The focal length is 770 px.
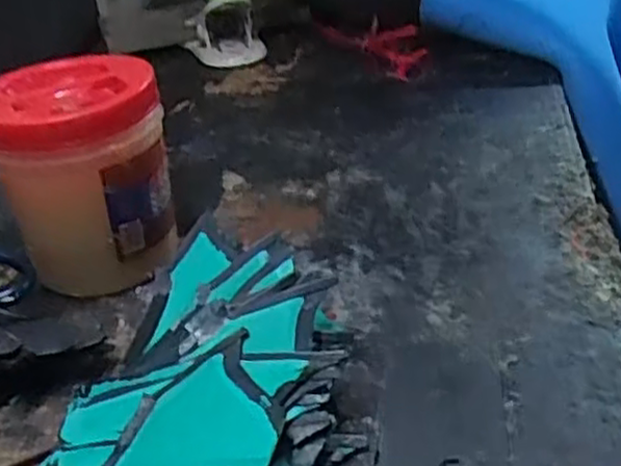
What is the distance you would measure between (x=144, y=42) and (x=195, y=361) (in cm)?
75.1

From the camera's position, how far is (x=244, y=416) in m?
0.375

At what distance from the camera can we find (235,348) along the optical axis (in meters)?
0.431

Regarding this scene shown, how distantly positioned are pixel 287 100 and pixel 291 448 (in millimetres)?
529

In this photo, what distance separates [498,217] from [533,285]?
0.091 m

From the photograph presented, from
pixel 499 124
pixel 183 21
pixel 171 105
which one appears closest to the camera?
pixel 499 124

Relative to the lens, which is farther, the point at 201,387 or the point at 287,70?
the point at 287,70

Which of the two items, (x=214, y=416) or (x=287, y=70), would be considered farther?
(x=287, y=70)

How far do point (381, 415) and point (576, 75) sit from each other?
0.611m

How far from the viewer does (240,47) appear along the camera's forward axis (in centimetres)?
98.0

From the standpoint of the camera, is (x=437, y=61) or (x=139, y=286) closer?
(x=139, y=286)

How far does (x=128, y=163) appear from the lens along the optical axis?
0.511 meters

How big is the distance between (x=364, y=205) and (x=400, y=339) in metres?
0.175

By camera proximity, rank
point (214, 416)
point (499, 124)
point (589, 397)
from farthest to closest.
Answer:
point (499, 124) → point (589, 397) → point (214, 416)

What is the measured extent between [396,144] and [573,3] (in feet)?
1.315

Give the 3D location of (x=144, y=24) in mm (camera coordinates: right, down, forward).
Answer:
(-224, -281, 1048)

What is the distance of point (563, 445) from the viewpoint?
15.51 inches

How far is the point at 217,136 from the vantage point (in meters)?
0.765

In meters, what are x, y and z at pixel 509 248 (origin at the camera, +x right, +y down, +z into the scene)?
(0.145, 0.011, 0.559)

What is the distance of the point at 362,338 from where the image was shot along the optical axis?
48.8 cm

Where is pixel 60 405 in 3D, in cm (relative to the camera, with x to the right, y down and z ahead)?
(-14.9, 10.3, 46.6)

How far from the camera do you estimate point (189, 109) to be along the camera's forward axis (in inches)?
33.22

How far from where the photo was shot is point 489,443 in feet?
1.315
